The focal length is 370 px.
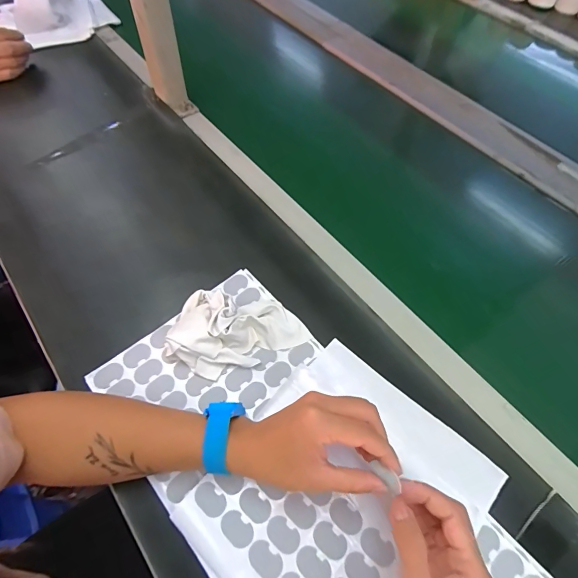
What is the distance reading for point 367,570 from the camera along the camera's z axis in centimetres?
29.7

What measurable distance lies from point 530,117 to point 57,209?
1.19m

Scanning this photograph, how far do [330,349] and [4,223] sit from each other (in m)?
0.45

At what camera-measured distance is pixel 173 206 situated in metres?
0.49

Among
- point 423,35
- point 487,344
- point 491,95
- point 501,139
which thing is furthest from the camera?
point 423,35

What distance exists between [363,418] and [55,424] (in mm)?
248

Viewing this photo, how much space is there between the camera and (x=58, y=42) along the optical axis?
2.344 ft

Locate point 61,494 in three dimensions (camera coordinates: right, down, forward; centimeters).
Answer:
(-34.7, 31.4, 56.9)

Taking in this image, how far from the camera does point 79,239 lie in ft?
1.54

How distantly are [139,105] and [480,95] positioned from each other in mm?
964

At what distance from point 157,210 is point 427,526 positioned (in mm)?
447

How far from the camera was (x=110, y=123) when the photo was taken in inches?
23.27

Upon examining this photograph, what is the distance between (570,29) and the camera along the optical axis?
0.86 m

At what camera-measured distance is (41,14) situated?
703mm

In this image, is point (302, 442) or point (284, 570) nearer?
point (302, 442)

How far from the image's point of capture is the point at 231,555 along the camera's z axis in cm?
30.0

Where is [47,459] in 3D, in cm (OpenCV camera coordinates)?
(-19.3, 13.7, 29.9)

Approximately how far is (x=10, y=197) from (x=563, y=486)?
70.9 cm

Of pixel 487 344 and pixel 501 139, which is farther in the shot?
pixel 501 139

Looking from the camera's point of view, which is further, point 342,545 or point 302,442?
point 342,545

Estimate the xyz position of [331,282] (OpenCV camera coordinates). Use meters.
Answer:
(0.049, -0.008, 0.436)

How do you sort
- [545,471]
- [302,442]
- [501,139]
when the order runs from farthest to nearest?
[501,139] → [545,471] → [302,442]

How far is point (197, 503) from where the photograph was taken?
31.6 cm
